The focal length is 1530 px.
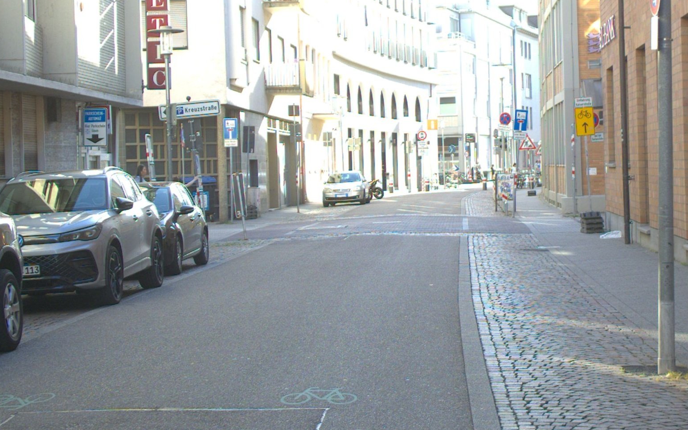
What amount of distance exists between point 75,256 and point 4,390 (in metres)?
6.30

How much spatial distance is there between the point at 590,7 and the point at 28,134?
2307 centimetres

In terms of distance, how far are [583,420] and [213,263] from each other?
1708cm

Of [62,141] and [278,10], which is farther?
[278,10]

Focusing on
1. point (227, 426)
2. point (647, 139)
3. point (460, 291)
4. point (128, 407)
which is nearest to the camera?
point (227, 426)

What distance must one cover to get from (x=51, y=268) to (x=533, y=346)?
658 cm

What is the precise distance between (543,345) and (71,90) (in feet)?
54.2

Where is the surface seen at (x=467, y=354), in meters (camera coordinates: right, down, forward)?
(0.99, 1.12, 12.34)

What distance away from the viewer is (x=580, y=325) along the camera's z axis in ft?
46.9

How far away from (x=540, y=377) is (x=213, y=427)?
298cm

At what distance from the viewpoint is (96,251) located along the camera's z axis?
57.2 feet

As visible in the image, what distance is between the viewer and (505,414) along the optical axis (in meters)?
9.48

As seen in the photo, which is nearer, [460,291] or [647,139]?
[460,291]

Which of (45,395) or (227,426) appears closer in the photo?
(227,426)

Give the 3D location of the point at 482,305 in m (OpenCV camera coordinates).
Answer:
(1.50, 0.98, 16.55)

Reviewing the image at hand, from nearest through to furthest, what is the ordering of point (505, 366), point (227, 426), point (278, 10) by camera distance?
point (227, 426) < point (505, 366) < point (278, 10)

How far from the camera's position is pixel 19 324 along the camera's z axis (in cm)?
1320

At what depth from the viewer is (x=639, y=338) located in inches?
528

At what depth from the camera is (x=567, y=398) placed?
10.1m

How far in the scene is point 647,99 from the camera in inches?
1115

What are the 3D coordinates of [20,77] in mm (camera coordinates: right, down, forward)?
(-5097, -2153, 24128)

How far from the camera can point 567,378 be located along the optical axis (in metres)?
11.1

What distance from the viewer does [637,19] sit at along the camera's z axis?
93.0ft
